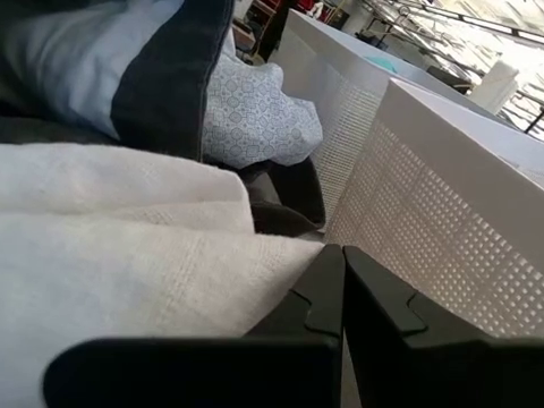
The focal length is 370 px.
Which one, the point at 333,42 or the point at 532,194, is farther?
the point at 333,42

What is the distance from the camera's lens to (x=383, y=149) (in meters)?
0.25

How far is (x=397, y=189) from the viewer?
0.760 feet

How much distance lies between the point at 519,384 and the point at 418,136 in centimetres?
21.1

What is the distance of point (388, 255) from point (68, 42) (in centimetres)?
21.8

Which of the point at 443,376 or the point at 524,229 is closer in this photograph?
the point at 443,376

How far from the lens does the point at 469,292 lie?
6.66 inches

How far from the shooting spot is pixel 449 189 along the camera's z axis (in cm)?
19.4

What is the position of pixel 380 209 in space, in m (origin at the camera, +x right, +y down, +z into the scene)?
(0.073, 0.003, 0.243)

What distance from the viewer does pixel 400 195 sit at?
0.746 feet

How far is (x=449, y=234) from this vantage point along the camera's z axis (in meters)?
0.19

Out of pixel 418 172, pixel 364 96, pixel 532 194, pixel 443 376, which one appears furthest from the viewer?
pixel 364 96

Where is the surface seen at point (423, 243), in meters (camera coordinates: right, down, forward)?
(0.086, 0.022, 0.202)

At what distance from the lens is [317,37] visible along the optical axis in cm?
51.3

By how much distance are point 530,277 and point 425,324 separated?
0.12 metres

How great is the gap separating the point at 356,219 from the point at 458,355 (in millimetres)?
231

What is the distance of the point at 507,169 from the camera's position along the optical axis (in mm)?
165
